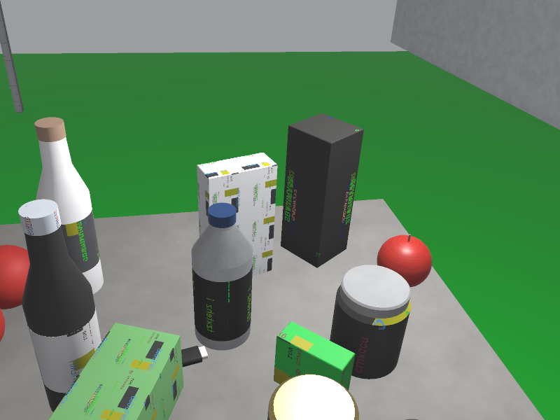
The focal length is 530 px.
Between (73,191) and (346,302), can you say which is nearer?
(346,302)

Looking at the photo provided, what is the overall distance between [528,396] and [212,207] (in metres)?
1.549

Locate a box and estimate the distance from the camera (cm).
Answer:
[319, 187], 69.7 cm

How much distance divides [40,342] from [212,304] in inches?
6.98

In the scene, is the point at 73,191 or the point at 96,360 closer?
the point at 96,360

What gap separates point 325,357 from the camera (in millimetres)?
526

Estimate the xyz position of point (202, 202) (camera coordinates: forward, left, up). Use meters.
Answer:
(0.659, 0.097, 0.009)

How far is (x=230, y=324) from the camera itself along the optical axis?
23.57 inches

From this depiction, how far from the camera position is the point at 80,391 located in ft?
1.529

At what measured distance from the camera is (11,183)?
265.3 centimetres

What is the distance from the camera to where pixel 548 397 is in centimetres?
169.1

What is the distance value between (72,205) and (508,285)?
6.495 feet

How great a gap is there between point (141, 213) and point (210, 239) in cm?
200.9

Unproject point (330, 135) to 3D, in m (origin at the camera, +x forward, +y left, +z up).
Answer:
(0.675, -0.065, 0.096)

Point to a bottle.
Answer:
(68, 199)

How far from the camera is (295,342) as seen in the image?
541mm

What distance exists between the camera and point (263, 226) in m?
0.699

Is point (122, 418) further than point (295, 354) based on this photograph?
No

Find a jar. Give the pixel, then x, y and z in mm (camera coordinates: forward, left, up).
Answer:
(372, 318), at (544, -95, -112)

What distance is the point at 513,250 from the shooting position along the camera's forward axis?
93.71 inches
